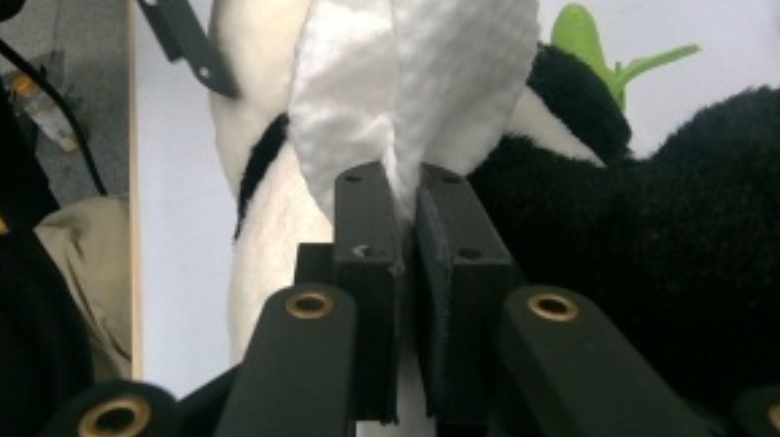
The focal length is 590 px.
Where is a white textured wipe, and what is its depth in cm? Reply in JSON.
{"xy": [427, 6], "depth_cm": 8.7}
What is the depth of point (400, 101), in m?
0.096
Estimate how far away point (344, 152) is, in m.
0.111
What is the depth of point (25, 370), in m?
0.328
